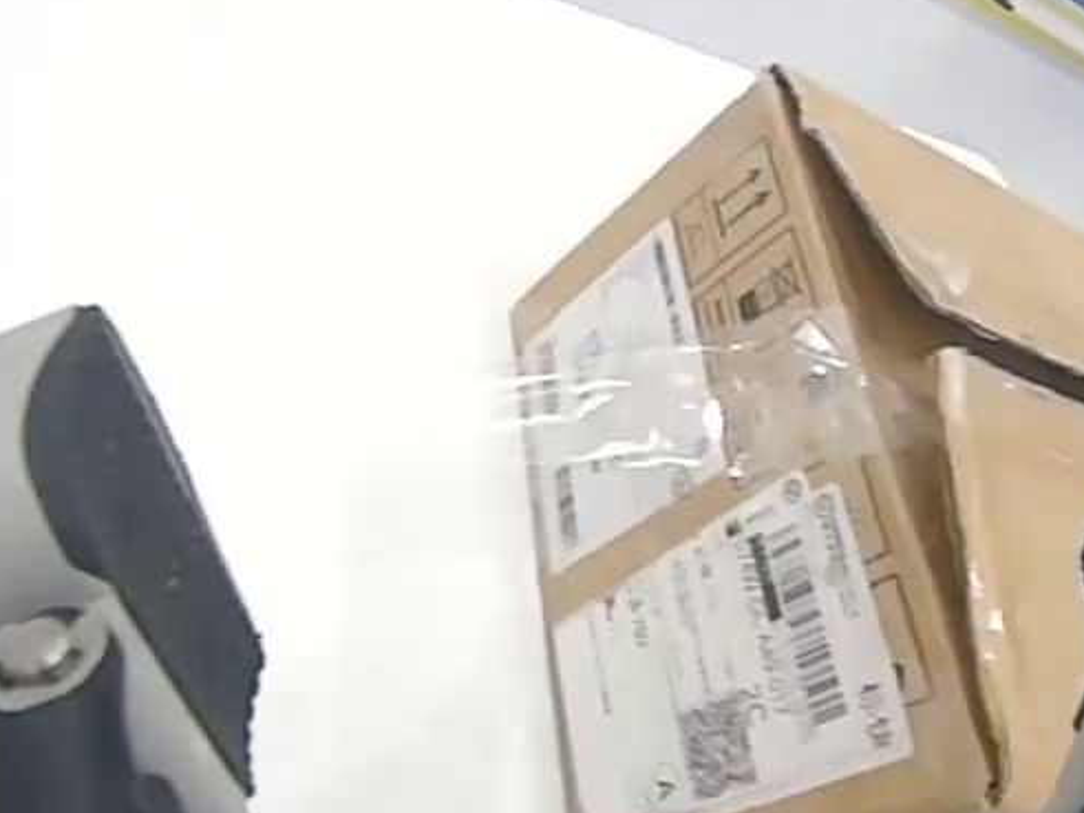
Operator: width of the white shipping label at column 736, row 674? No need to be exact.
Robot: 0.08 m.
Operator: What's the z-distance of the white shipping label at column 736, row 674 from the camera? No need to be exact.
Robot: 0.31 m.
